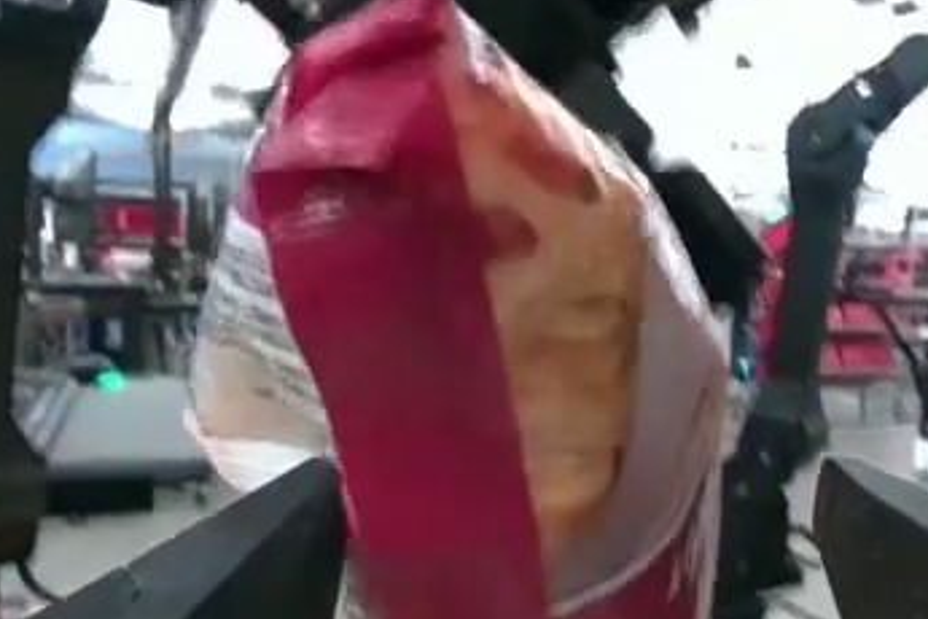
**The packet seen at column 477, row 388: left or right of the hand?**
Left.

